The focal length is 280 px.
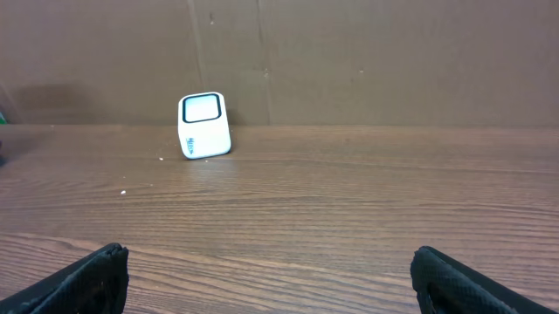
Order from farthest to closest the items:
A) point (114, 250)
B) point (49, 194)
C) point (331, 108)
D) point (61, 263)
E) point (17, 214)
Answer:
point (331, 108)
point (49, 194)
point (17, 214)
point (61, 263)
point (114, 250)

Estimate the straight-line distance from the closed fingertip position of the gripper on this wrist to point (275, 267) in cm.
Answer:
22.0

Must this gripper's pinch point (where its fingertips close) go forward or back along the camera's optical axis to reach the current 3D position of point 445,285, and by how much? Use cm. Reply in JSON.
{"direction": "back", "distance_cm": 1.8}

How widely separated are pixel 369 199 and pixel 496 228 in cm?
14.2

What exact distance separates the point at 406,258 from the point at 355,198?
0.109 meters

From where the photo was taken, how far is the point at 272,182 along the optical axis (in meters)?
0.438

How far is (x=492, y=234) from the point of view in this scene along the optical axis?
313mm

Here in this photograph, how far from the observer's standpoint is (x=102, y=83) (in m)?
0.692

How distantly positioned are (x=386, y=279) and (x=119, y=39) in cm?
69.3

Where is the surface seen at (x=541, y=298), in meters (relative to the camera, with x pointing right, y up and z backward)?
(0.232, -0.126, -0.247)

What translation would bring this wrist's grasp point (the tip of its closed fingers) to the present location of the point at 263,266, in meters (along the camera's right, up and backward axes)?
(-0.014, -0.083, -0.207)

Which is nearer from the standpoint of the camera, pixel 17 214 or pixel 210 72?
pixel 17 214

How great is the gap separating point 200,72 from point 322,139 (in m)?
0.306

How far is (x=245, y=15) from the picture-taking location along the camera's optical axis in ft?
1.789

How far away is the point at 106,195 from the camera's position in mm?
444

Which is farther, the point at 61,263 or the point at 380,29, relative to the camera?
the point at 380,29

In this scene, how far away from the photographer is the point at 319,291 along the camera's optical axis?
270 millimetres

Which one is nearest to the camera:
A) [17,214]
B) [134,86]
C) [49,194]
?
[17,214]

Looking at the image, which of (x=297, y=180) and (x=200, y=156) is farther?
(x=200, y=156)

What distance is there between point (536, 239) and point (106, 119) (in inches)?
34.40

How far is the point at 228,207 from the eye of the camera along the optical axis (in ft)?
1.295

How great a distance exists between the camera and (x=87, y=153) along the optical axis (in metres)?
0.589

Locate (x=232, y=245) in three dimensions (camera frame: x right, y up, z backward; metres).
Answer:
(-0.052, -0.105, -0.331)

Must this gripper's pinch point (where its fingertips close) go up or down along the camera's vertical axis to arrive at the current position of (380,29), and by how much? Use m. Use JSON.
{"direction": "up", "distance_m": 0.263}

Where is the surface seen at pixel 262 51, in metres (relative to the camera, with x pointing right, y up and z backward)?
(-0.029, 0.212, -0.572)

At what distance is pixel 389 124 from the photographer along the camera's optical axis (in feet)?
1.926

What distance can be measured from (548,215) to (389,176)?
0.183 metres
